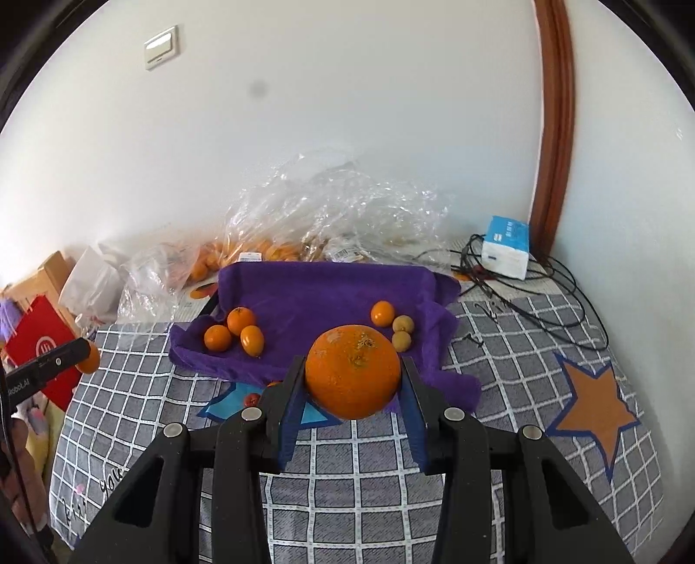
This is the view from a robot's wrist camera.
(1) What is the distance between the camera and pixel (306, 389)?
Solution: Around 0.104 m.
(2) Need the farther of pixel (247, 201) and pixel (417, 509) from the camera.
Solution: Pixel (247, 201).
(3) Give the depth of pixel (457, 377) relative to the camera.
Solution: Around 0.251 m.
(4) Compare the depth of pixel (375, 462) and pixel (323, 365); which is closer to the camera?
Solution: Pixel (323, 365).
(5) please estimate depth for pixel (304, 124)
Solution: Around 0.414 m.
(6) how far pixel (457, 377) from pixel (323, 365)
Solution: Around 0.199 m.
